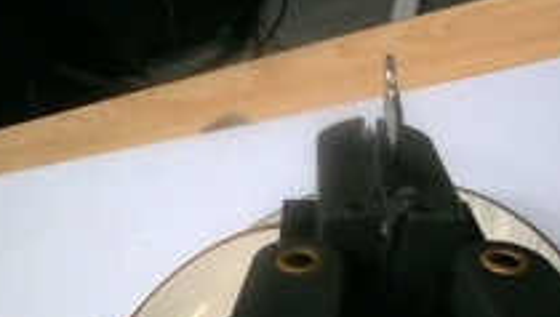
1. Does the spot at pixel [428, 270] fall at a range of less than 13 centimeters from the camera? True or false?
True.
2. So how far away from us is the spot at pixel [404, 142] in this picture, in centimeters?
I'd say 10.0 centimeters.
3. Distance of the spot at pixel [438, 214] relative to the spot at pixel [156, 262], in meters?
roughly 0.277 meters
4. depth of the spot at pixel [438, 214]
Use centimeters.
Maybe 7.7 centimeters.
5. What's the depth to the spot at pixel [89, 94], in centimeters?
I'd estimate 168.8 centimeters.
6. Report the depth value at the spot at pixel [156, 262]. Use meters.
0.334 meters from the camera.
